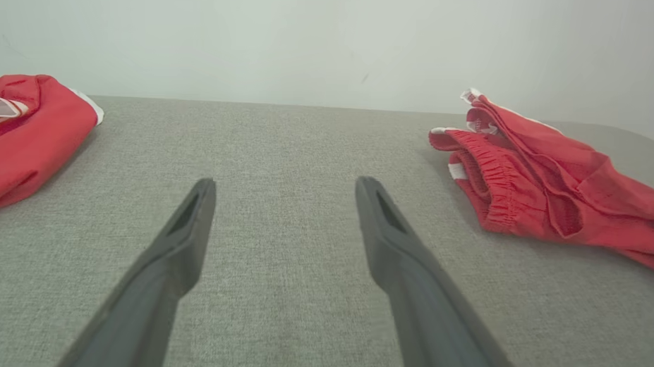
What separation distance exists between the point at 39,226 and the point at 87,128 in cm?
11.6

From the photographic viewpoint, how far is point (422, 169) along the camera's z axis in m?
0.34

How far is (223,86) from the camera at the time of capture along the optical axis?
59.3 centimetres

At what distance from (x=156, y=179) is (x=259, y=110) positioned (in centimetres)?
18.4

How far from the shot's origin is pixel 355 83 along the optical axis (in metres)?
0.65

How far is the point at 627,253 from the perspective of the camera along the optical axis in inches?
11.11

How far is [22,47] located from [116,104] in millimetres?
286

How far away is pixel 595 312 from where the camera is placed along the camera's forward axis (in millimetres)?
243

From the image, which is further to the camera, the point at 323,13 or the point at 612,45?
the point at 612,45

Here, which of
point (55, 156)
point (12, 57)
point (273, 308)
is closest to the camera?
point (273, 308)

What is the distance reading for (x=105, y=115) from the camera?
349 mm

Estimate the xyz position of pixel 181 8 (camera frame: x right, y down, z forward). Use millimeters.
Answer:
(-229, -280, 513)

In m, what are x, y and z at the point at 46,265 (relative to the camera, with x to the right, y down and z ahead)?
(-0.168, 0.050, 0.184)

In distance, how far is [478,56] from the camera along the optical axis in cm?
67.0

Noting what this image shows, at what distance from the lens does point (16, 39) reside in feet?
1.55

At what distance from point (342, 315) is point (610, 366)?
161 millimetres

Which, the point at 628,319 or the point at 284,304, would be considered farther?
the point at 628,319

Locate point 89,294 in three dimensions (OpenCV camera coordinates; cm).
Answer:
(-13.3, 6.3, 17.7)

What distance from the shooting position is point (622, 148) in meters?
0.50

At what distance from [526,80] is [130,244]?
766 mm

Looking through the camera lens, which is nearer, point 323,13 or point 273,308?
point 273,308

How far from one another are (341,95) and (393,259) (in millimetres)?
597

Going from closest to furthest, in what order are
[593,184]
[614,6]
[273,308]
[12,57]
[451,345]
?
1. [451,345]
2. [273,308]
3. [593,184]
4. [12,57]
5. [614,6]
